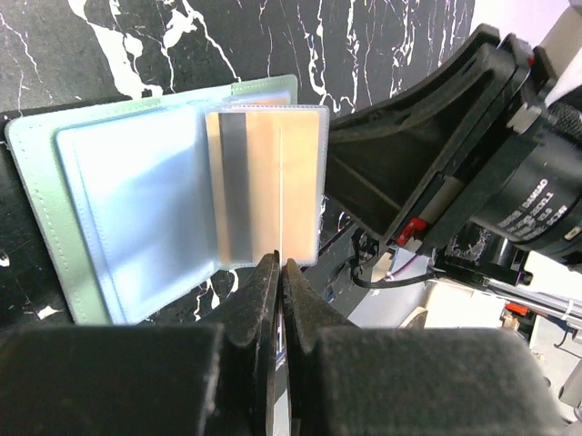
pixel [230, 22] depth from viewpoint: 17.4 centimeters.
pixel [230, 22] → pixel [34, 132] length: 10.4 centimeters.
pixel [360, 314] or pixel [301, 331] nearer camera: Pixel [301, 331].
